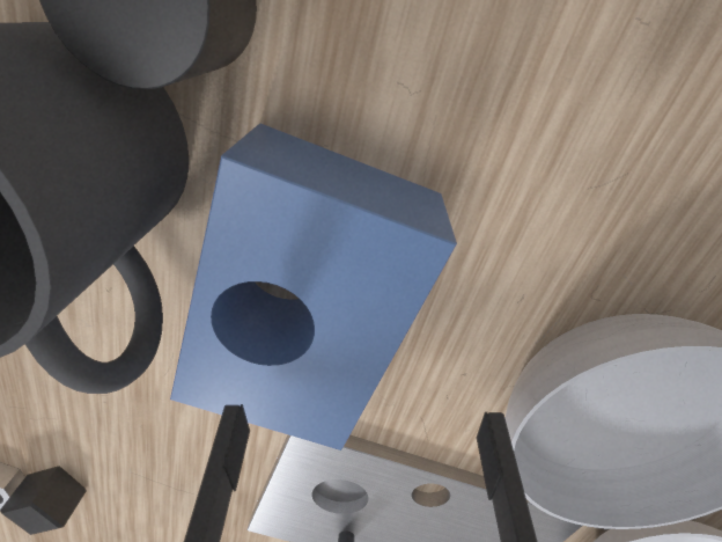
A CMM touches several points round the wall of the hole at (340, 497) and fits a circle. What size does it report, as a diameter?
approximately 0.032 meters
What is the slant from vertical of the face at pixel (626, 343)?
approximately 4°
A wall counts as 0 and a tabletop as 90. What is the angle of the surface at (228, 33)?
approximately 0°
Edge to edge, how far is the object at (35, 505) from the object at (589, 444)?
approximately 0.250 meters
